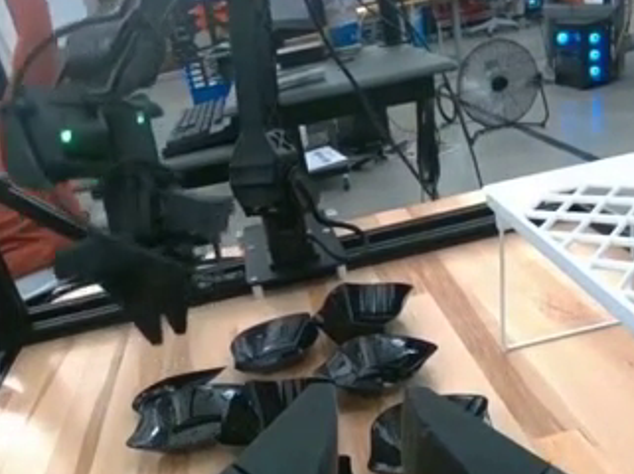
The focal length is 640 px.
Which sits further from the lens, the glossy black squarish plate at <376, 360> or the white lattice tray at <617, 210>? The glossy black squarish plate, by depth.
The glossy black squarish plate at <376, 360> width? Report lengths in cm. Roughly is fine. Probably around 9 cm.
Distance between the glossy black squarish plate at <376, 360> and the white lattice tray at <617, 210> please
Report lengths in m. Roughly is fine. I get 0.23 m.
